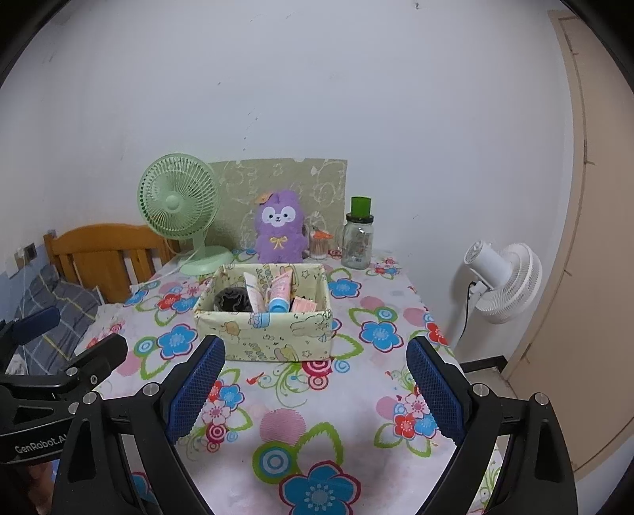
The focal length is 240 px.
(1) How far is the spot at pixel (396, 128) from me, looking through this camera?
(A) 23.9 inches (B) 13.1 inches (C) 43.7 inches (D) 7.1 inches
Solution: A
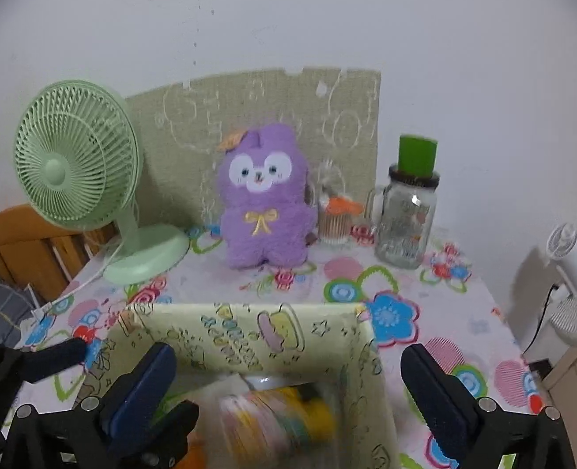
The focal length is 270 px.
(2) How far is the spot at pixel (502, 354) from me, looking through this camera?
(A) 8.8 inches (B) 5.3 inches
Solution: A
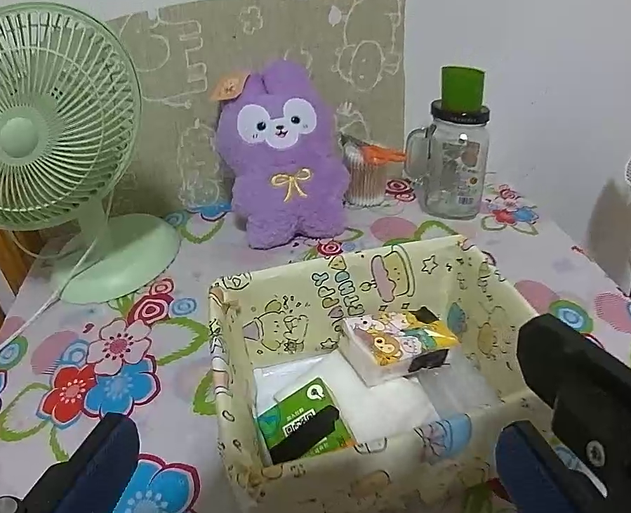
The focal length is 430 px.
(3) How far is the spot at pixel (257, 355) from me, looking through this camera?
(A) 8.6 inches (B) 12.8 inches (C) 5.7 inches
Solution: B
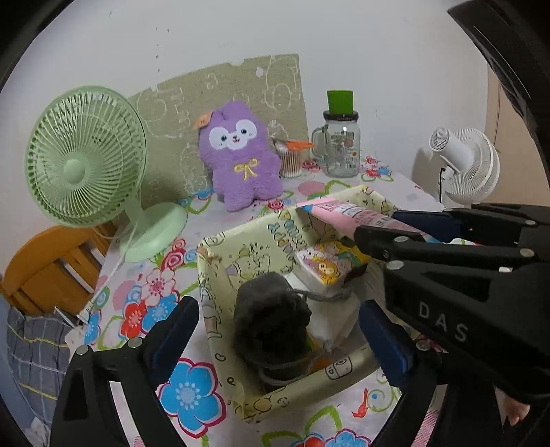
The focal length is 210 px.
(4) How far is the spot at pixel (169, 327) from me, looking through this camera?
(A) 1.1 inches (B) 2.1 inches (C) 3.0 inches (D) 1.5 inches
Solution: C
